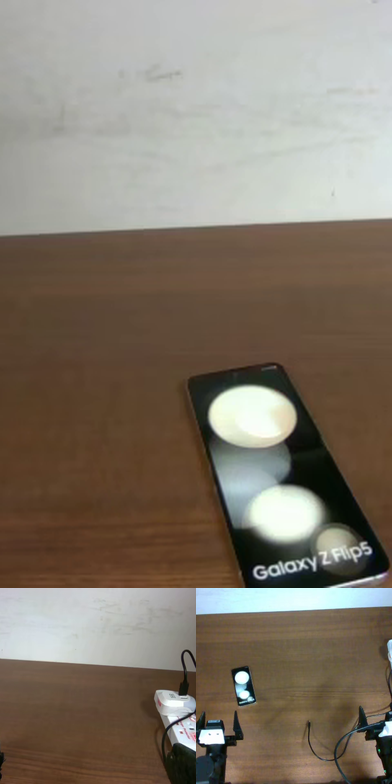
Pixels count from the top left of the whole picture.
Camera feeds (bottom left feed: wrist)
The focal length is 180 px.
how far away is the socket at 191,734 from the camera in this shot
I need it in centimetres. Format: JSON

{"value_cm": 30.5}

Looking at the image, is the socket at 191,734 situated on the gripper's left or right? Format: JSON

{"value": "right"}

